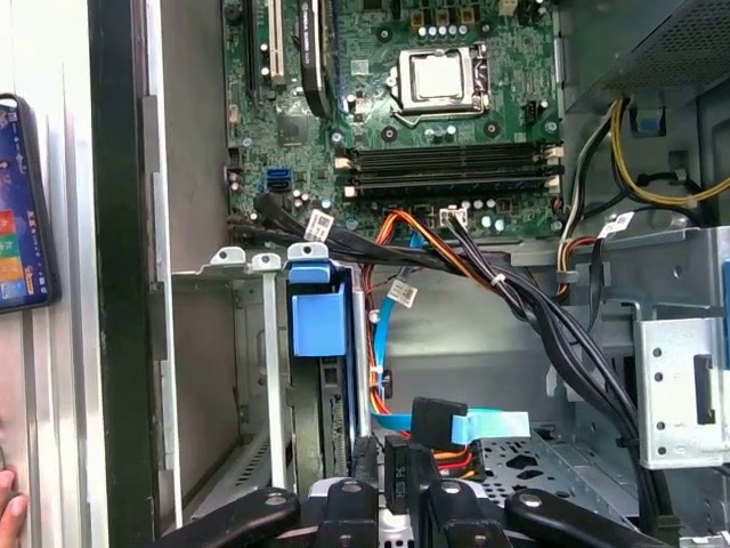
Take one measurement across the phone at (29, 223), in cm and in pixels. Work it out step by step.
True size ≈ 15.6 cm
Edge pixels: (29, 110), (29, 307)
Size in the image = 307 - 110 = 197 px
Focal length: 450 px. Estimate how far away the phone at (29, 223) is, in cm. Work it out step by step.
Distance from the camera = focal length × true size / size in the image = 450 × 15.6 / 197 = 35.6 cm
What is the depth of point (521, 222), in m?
0.328
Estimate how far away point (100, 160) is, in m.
0.176
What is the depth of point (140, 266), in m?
0.175
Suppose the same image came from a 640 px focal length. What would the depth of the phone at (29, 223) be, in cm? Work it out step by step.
Distance from the camera = focal length × true size / size in the image = 640 × 15.6 / 197 = 50.7 cm
